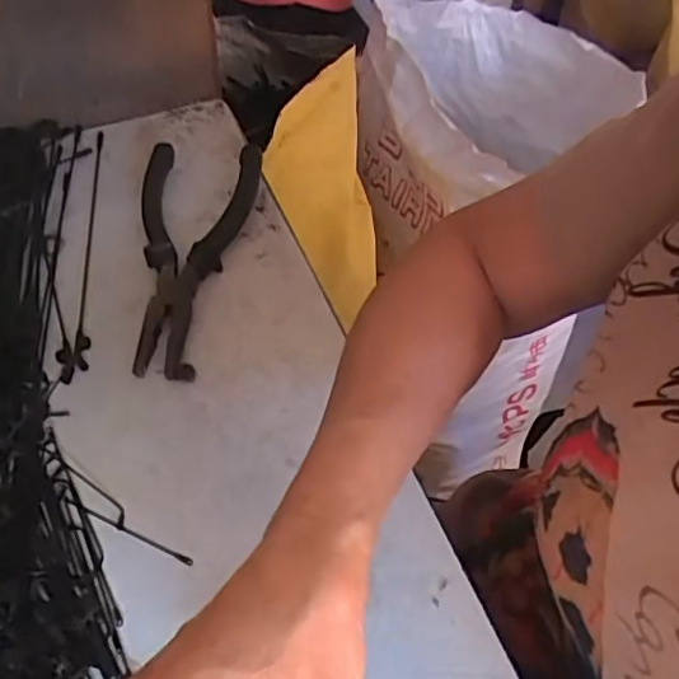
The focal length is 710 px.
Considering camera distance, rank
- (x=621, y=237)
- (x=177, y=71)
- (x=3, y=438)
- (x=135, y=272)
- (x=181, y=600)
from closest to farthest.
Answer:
(x=621, y=237)
(x=181, y=600)
(x=3, y=438)
(x=135, y=272)
(x=177, y=71)

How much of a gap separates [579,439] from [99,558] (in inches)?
8.84

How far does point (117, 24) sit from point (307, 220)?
8.99 inches

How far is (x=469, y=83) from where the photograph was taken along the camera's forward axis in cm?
92.7

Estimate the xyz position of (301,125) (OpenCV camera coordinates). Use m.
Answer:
(-0.033, -0.190, 0.633)

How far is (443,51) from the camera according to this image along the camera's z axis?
91.3 cm

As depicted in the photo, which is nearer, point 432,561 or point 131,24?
point 432,561

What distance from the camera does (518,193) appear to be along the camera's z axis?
345mm

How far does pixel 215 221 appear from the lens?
1.521ft

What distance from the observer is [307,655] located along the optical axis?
195 mm

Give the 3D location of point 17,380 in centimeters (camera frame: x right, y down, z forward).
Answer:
(-17.5, 2.2, 38.6)

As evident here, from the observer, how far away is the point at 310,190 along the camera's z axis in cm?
64.6

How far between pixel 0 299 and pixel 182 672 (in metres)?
0.283

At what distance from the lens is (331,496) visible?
23.4 centimetres

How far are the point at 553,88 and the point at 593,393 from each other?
723 mm

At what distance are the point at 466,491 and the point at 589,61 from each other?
575 millimetres

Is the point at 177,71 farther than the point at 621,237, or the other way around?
the point at 177,71

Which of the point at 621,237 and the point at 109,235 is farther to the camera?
the point at 109,235

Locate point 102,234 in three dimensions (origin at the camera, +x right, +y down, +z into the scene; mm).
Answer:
(-150, -66, 451)

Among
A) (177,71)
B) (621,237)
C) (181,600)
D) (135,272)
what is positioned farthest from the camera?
(177,71)

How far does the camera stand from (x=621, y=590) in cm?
25.1

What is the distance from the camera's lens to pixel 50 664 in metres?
0.305

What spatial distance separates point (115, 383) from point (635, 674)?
284mm
